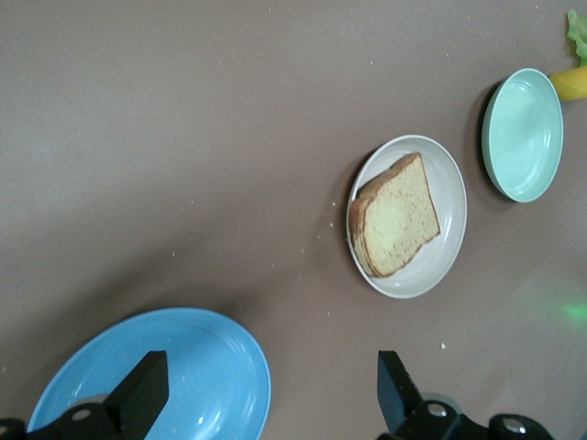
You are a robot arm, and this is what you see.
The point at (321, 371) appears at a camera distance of 422 millimeters.
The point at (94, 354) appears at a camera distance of 290 millimeters.
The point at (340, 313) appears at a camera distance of 428 millimeters.
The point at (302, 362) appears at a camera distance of 407 millimeters.
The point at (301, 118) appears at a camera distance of 378 millimeters.
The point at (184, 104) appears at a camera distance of 319 millimeters.
